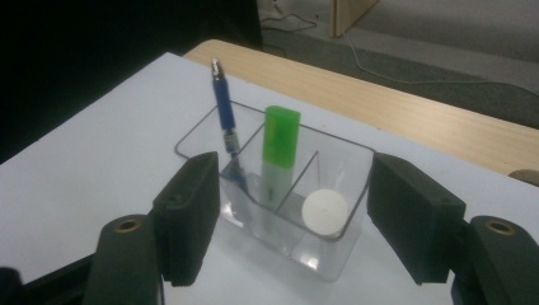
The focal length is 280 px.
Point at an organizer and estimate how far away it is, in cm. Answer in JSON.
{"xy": [333, 160], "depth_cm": 19.1}
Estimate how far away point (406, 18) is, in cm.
171.1
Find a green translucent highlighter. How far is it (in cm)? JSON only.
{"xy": [281, 125], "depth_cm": 18.3}
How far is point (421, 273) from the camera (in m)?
0.07
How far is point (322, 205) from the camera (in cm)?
16.7
